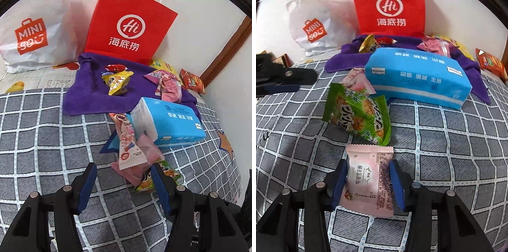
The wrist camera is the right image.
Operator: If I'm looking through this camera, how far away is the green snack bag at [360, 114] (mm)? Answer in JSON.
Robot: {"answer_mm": 121}
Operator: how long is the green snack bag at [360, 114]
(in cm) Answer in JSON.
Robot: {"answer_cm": 8}
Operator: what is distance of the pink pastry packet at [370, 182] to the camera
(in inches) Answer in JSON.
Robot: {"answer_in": 4}
